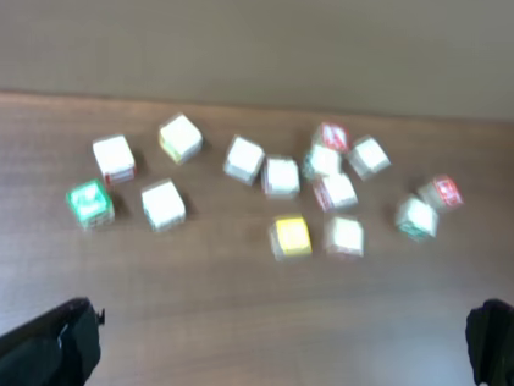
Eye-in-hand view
[request] Taking horizontal pixel position as a number rising toward the right, does the baseball cube located at <181, 137> score higher than the yellow cube located at <288, 235>?
[reply] no
[request] Looking from the camera, should the label 'the yellow cube located at <288, 235> is on the left of the baseball cube located at <181, 137>' be rejected?
[reply] yes
